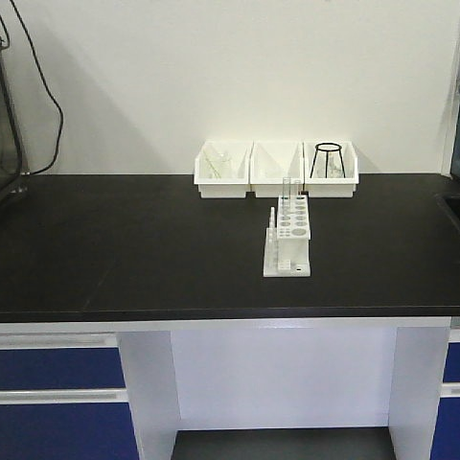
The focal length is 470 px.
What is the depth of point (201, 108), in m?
1.481
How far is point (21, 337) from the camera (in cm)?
94.8
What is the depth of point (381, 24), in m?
1.388
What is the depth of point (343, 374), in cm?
145.2
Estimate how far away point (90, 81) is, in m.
1.454
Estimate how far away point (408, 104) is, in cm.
148.6
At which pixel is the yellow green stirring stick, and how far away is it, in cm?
(212, 166), 143.5 cm
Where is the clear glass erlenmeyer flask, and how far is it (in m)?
(327, 164), 1.460 m
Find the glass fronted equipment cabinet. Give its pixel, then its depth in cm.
(7, 164), 150.0 cm
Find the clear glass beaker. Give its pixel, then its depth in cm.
(220, 161), 149.7 cm
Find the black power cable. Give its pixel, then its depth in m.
(23, 25), 1.359 m
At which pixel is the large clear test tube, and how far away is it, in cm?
(286, 187), 135.0 cm
